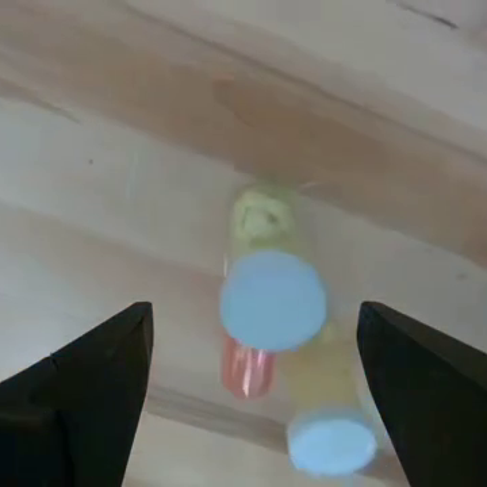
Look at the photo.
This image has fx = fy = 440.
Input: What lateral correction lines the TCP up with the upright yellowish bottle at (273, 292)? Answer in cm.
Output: right 0.4 cm
